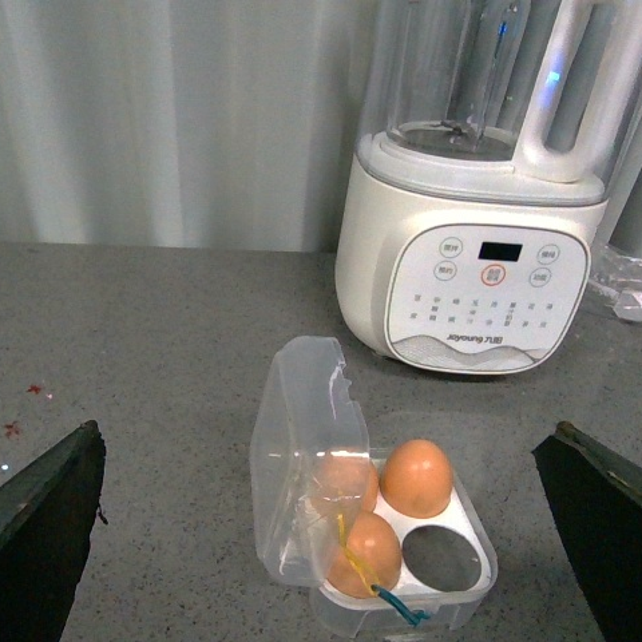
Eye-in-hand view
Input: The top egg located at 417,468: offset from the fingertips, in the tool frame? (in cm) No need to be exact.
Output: right 8, down 16, forward 15
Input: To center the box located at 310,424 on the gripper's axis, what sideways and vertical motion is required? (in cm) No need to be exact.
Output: right 1, down 8
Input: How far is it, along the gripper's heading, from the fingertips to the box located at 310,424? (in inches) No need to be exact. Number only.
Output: 4
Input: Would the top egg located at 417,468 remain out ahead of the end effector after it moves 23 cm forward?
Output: no
